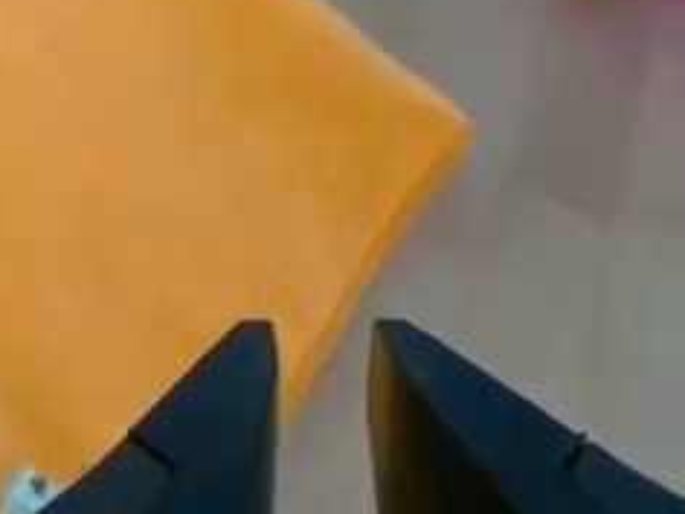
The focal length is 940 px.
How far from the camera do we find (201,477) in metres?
0.07

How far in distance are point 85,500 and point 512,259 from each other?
0.27 m

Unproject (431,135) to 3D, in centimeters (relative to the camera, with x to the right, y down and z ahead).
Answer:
(2.9, -4.2, 32.5)

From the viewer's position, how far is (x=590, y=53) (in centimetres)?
38.9

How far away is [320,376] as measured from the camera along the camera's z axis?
0.28 meters

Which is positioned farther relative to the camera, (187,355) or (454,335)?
(454,335)

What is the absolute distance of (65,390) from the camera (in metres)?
0.24

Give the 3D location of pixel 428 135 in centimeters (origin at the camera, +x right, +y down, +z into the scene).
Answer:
(2.8, -4.2, 32.4)

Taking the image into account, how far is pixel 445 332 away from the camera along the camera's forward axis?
0.30m

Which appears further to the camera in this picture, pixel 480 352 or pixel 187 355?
pixel 480 352

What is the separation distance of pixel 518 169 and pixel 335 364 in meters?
0.11

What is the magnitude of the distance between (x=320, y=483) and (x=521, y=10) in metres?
0.21

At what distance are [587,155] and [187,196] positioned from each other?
0.16 metres

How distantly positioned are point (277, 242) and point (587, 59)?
0.564 feet

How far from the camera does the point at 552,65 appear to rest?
37.6cm

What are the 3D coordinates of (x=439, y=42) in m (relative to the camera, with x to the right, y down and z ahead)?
(0.035, -0.080, 0.353)

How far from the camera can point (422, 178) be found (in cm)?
31.9

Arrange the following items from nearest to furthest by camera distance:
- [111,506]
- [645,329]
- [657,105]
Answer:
[111,506] → [645,329] → [657,105]

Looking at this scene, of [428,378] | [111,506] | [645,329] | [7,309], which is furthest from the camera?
[645,329]

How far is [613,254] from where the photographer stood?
34.8 centimetres

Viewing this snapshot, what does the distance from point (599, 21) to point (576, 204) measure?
96 mm

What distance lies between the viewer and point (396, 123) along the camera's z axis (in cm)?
32.0

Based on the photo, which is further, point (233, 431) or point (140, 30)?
point (140, 30)
